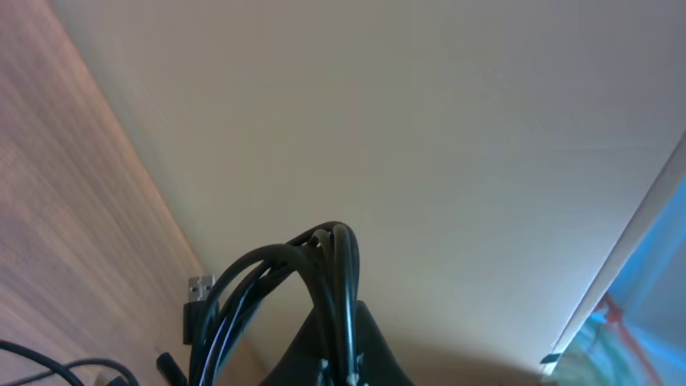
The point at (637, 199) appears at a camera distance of 0.530 metres.
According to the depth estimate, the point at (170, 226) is 0.569 metres from the camera.
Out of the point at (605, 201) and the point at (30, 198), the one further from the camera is the point at (605, 201).
